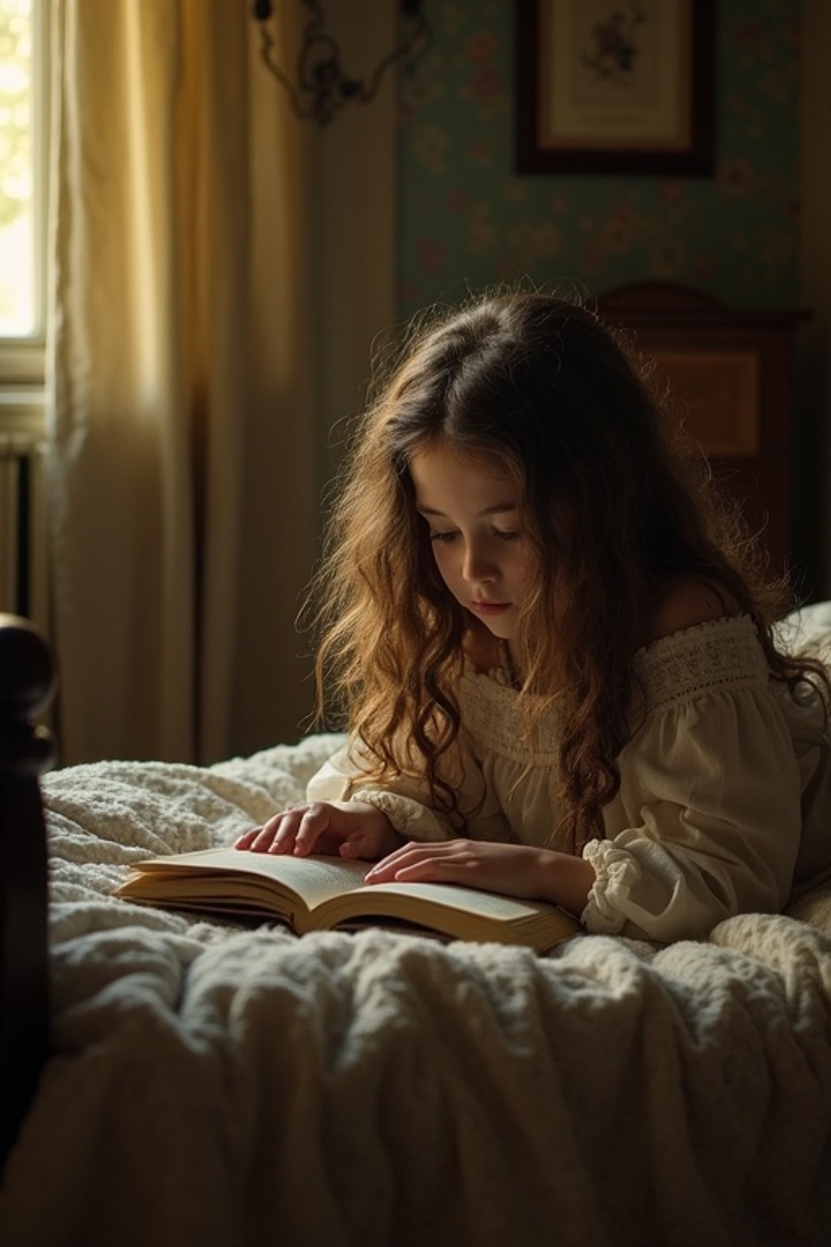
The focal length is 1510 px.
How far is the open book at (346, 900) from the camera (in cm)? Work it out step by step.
Endpoints: (129, 877), (577, 924)
Real size ≈ 37.9 cm
Size in pixels = √((577 − 129)² + (924 − 877)²) = 450 px
Depth = focal length × real size ÷ size in pixels = 1510 × 37.9 ÷ 450 = 127.2 cm
